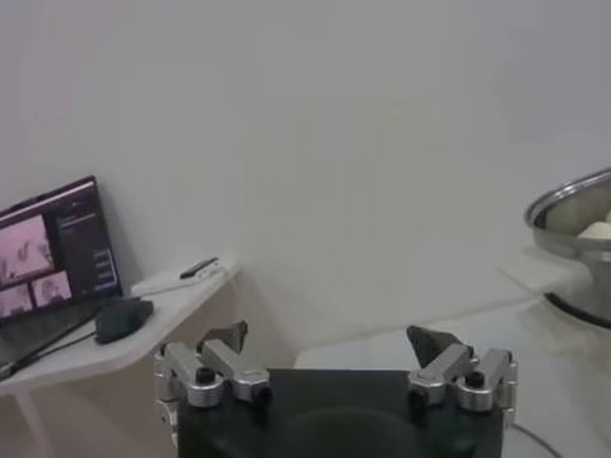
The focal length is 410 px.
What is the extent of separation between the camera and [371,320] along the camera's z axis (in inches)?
30.23

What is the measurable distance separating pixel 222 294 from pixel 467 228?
1.593 ft

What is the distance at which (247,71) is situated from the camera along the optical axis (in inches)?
28.98

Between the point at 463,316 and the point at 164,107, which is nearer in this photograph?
the point at 463,316

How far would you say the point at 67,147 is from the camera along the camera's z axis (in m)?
0.856

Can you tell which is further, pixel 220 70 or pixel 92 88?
pixel 92 88

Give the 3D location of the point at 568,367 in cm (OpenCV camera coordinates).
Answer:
(32.7, 17.3, 49.8)

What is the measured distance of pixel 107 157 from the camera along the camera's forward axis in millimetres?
838

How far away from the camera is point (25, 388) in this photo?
53.5cm

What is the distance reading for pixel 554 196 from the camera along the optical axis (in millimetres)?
460

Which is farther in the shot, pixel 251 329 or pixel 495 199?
pixel 251 329

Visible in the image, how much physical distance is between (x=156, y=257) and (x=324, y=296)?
36.0 cm

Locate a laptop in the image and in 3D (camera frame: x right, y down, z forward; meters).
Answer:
(44, 254), at (-0.564, 0.055, 0.888)

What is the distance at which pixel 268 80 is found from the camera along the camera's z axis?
73.0cm

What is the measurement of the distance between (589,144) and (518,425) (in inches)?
17.41

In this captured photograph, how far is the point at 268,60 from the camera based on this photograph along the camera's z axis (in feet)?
2.371

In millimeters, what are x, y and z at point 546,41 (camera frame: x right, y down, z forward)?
(366, -283, 609)

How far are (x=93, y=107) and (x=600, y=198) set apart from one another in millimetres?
871
